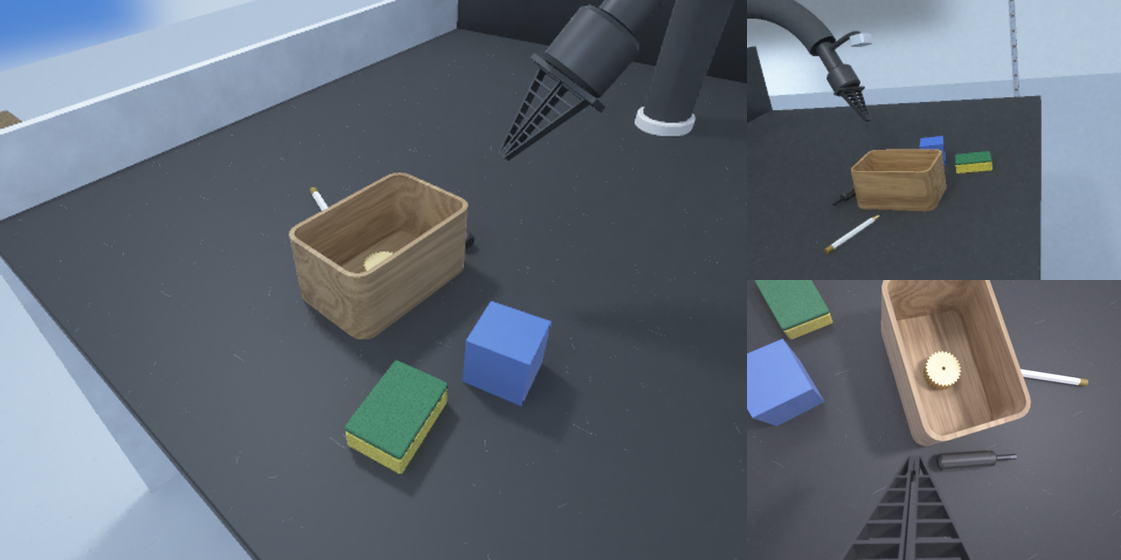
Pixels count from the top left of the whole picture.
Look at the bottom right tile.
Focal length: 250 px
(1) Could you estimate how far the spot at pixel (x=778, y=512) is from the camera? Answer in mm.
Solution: Depth: 283 millimeters.
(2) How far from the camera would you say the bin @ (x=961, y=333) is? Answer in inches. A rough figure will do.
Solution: Roughly 14 inches.
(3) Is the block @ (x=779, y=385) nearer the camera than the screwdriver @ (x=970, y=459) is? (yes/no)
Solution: Yes.
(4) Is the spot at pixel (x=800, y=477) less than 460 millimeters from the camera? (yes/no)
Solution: Yes.
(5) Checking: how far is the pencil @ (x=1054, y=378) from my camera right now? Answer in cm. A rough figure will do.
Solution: Approximately 38 centimeters.
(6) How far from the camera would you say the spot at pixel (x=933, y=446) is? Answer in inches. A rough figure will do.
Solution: Around 13 inches.
